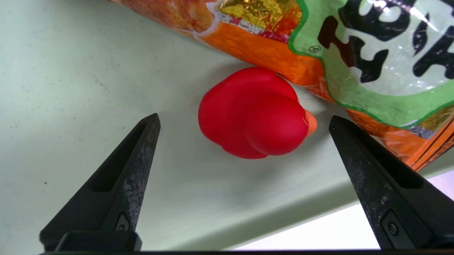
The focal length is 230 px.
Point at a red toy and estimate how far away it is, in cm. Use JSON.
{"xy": [253, 113], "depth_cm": 9.6}
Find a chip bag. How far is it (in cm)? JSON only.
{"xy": [354, 56], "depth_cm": 7.0}
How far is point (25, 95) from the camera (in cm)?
12.9
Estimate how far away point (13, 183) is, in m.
0.15
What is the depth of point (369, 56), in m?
0.07
